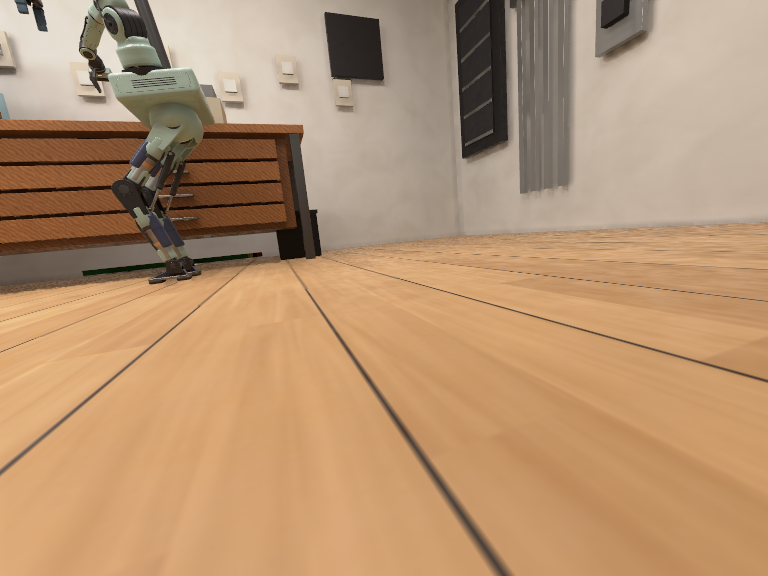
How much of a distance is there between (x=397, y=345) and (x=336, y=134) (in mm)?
3317

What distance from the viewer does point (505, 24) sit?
2.680m

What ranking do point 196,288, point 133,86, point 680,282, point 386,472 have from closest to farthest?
1. point 386,472
2. point 680,282
3. point 196,288
4. point 133,86

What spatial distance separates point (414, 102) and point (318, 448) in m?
3.888

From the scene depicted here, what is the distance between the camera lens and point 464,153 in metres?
3.357

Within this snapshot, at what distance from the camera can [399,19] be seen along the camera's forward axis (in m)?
3.226

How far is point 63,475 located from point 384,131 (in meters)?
3.638

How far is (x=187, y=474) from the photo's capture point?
0.173m

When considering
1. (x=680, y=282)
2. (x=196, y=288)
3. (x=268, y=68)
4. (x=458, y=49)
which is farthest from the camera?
(x=458, y=49)

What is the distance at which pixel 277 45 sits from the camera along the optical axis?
2.888m

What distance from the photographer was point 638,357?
10.15 inches

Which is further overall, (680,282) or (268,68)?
(268,68)

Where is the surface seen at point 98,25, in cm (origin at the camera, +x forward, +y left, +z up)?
(148.0, 137.8, 126.7)

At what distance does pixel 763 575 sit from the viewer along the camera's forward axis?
10.1 cm

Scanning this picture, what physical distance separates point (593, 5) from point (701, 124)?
1104mm

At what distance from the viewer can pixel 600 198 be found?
7.012ft

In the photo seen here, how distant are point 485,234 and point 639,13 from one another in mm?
1918

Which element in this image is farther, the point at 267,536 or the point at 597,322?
the point at 597,322

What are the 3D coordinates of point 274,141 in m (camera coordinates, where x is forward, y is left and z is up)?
(1.911, 0.682, 0.913)

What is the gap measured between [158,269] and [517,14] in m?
3.698

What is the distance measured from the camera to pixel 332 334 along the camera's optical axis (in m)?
0.400

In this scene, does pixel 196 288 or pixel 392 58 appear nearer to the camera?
pixel 196 288

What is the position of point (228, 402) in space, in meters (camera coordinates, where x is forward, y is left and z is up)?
(0.250, 0.127, -0.093)
